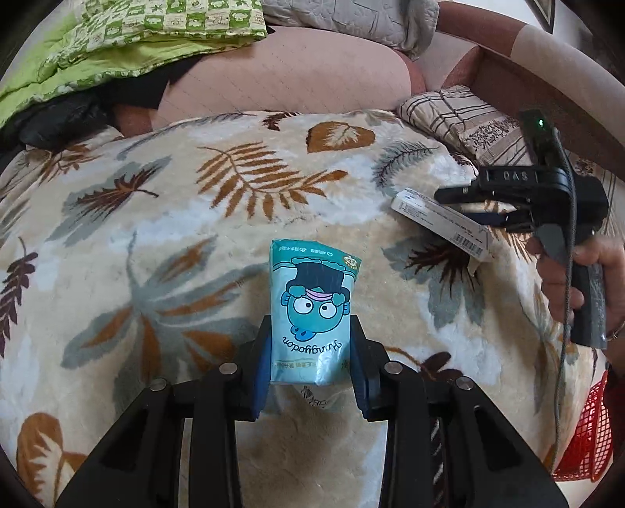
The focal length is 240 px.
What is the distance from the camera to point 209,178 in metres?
0.22

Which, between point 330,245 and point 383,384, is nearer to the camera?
point 383,384

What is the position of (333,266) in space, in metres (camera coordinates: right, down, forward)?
(0.011, 0.003, 0.120)

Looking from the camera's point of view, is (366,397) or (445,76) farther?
(445,76)

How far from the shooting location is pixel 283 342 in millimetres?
98

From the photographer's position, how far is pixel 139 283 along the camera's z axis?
137 millimetres

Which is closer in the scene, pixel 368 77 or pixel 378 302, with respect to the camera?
pixel 378 302

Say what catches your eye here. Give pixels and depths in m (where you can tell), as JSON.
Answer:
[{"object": "teal cartoon-printed packet", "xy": [312, 308], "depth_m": 0.105}, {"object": "leaf-patterned blanket", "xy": [195, 218], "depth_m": 0.185}, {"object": "red mesh basket", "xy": [586, 434]}]

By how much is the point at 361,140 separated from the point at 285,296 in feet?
1.10

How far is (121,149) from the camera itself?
0.852ft

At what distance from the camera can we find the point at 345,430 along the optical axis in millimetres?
108

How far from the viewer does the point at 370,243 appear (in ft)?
0.67

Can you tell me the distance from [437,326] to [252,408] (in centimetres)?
15.0

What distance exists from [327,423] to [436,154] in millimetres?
430

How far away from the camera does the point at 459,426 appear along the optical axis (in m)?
0.05

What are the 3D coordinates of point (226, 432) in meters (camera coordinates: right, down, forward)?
(-0.022, 0.045, 0.048)

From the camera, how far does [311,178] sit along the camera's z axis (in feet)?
0.79

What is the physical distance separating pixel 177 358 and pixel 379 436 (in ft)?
0.41
